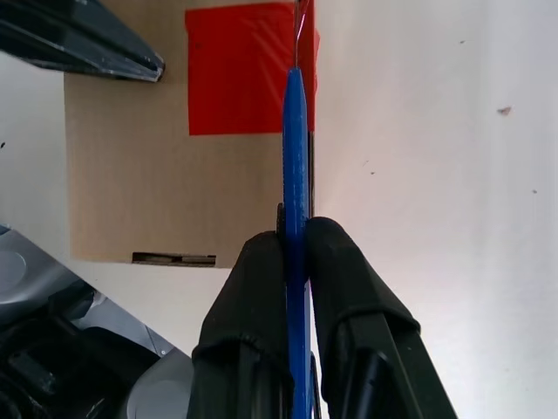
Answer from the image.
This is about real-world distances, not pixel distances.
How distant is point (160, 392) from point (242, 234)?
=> 27.9 centimeters
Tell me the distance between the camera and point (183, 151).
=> 12.1 centimeters
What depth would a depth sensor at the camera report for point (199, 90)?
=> 11.9 centimeters
